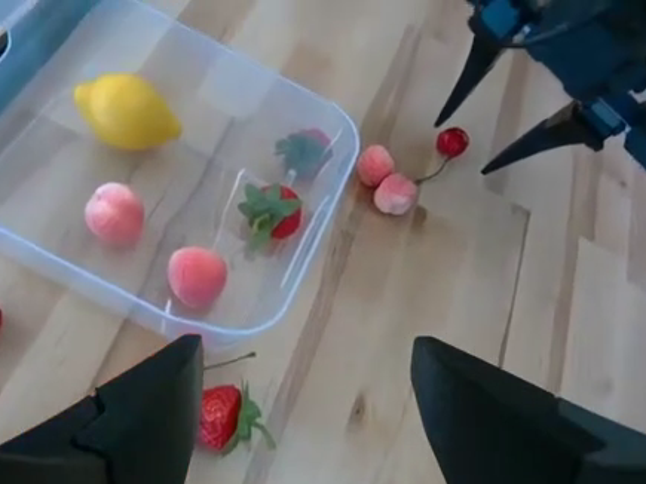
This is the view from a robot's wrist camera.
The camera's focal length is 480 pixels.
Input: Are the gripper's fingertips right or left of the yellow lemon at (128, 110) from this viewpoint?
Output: right
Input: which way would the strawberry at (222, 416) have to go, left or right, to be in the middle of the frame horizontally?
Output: right
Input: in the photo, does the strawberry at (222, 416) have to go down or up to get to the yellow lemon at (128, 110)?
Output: up
